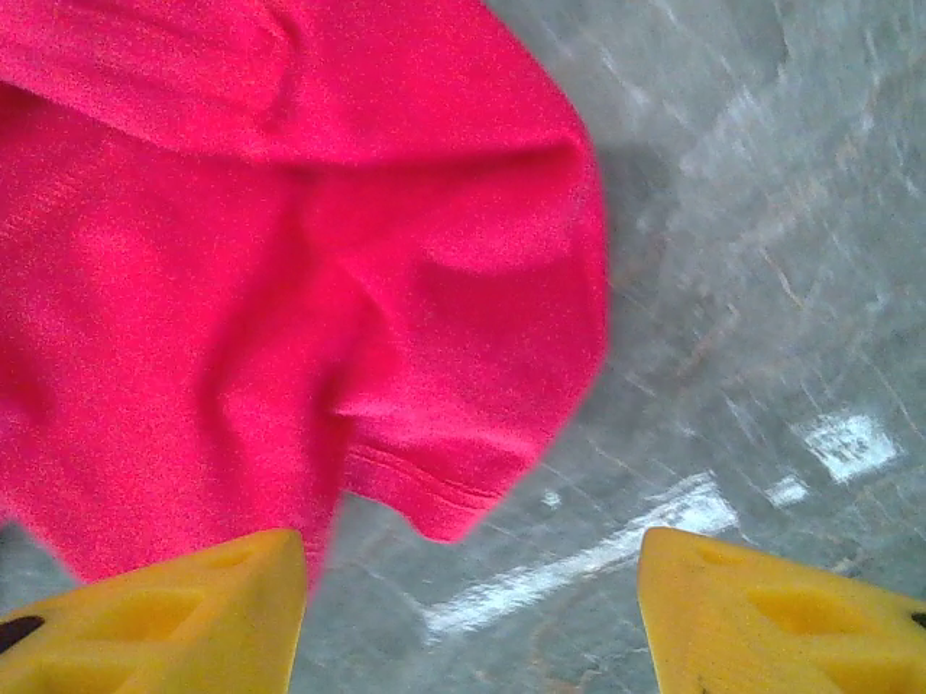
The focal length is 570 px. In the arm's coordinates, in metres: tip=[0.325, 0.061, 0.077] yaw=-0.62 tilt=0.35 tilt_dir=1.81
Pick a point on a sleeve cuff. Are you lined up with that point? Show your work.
Sleeve cuff: pixel (420, 492)
Spot straight below the gripper: (521, 446)
Gap right in the image ≈ -0.027 m
Gap up in the image ≈ -0.017 m
Image right, in the arm's axes = (cos(yaw), sin(yaw)) = (cos(-0.62), sin(-0.62)) = (0.814, -0.581)
Image up, in the arm's axes = (-sin(yaw), cos(yaw)) = (0.581, 0.814)
Move = gap right × image right + gap up × image up = -0.027 × (0.814, -0.581) + (-0.017) × (0.581, 0.814) = (-0.032, 0.002) m
Goal = tip + move = (0.325, 0.061) + (-0.032, 0.002) = (0.293, 0.063) m
Length of the move = √((-0.032)² + 0.002²) = 0.032 m
Lined up (within 0.02 m)? 0.032 ≥ 0.02, so no
